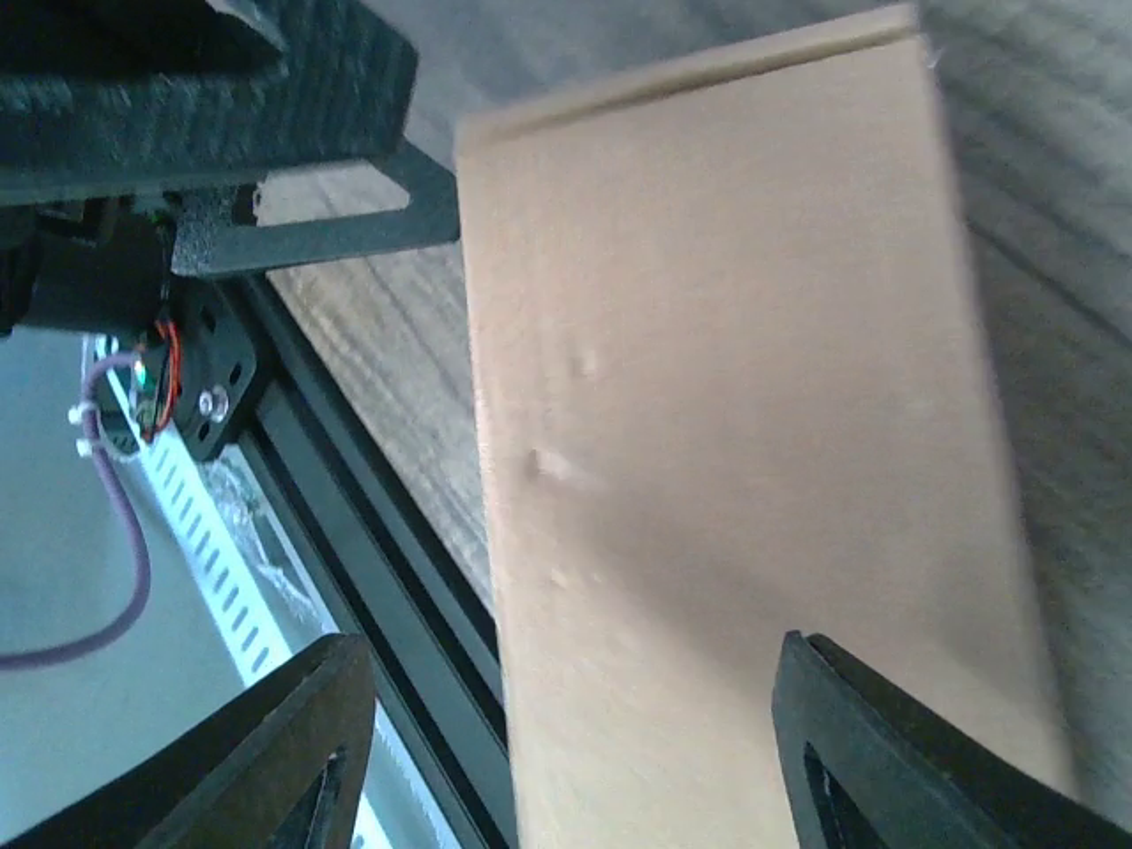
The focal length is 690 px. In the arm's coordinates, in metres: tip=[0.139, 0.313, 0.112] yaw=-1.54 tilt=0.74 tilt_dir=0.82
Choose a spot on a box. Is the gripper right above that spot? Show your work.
Box: pixel (745, 446)
Going straight down, the gripper lands at: (709, 612)
Offset right in the picture ≈ 0.007 m
Offset up in the picture ≈ 0.033 m
Picture right, in the arm's axes = (cos(yaw), sin(yaw)) = (cos(-1.54), sin(-1.54)) = (0.031, -1.000)
Picture up, in the arm's axes = (-sin(yaw), cos(yaw)) = (1.000, 0.031)
Move = offset right × picture right + offset up × picture up = 0.007 × (0.031, -1.000) + 0.033 × (1.000, 0.031) = (0.033, -0.006) m
Goal = tip + move = (0.139, 0.313) + (0.033, -0.006) = (0.172, 0.307) m
Length of the move = √(0.033² + (-0.006)²) = 0.034 m
Lined up (within 0.02 m)? 0.034 ≥ 0.02, so no
